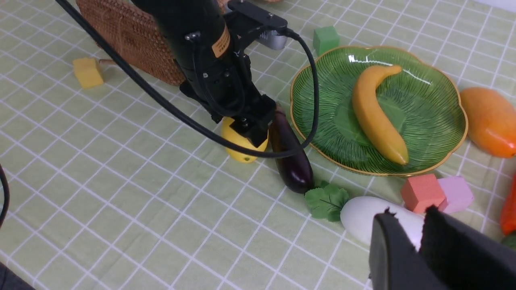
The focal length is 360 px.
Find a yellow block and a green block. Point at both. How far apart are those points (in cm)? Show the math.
Yellow block: pixel (86, 67), depth: about 59.3 cm
Green block: pixel (327, 38), depth: about 62.3 cm
Difference in the image plane: about 39.7 cm
Depth difference = 62.3 - 59.3 = 3.0 cm
Total distance = sqrt(difference in the image plane^2 + depth difference^2) = sqrt(39.7^2 + 3.0^2) = 39.8 cm
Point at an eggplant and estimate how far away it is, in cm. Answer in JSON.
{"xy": [294, 167], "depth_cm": 47.5}
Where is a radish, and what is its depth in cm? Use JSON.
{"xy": [363, 206], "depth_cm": 42.9}
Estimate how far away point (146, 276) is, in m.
0.436
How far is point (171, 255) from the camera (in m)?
0.449
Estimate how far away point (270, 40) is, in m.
0.401
